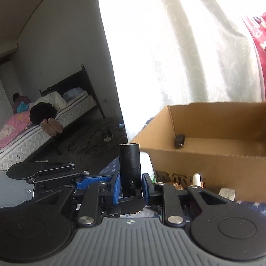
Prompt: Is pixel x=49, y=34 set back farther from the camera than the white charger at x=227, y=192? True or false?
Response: True

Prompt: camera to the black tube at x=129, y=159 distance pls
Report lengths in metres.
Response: Around 0.129 m.

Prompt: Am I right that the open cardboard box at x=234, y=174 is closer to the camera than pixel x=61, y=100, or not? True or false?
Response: True

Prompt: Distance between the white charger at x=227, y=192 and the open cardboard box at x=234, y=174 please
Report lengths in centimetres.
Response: Best guess: 3.2 cm.

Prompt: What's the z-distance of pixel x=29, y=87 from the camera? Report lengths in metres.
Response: I'd say 3.099 m.

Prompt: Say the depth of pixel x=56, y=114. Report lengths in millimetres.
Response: It's about 1819 mm away.

